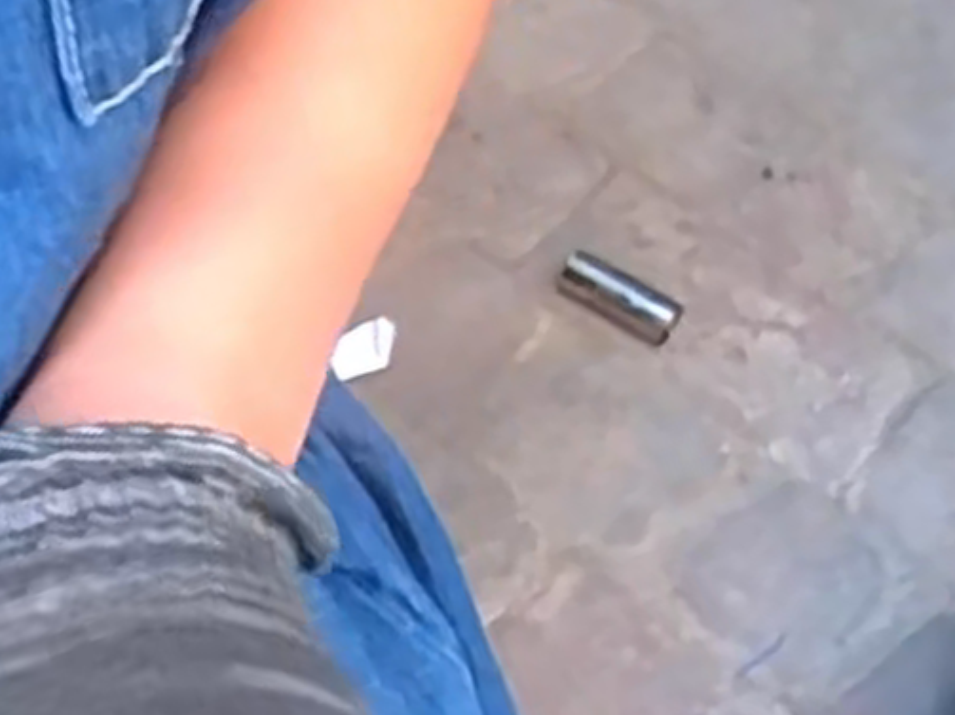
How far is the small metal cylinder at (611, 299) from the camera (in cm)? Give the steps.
Opposite edges: (561, 264), (674, 330)
Physical size ≈ 7.9 cm
Size in pixels = √((674 − 561)² + (330 − 264)²) = 131 px
Focal length ≈ 1440 px
Distance from the camera = focal length × physical size / size in pixels = 1440 × 7.9 / 131 = 86.8 cm
